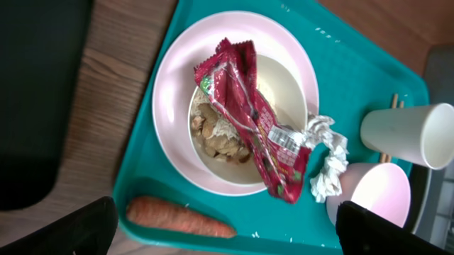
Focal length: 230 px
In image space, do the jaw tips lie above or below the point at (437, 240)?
The jaw tips appear above the point at (437, 240) in the picture.
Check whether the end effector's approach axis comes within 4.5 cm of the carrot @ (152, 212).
no
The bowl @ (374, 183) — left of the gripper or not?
no
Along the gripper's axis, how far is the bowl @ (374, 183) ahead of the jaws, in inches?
Approx. 7.1 in.
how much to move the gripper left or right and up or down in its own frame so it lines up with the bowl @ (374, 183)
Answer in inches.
The gripper should go 8.0 in right and 5.4 in down.
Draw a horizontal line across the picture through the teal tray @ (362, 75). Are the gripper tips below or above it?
The gripper tips appear below the teal tray @ (362, 75) in the picture.
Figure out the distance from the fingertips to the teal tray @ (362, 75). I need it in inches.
12.6 in away.
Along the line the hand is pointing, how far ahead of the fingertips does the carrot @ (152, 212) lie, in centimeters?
I'd say 8.0 cm.
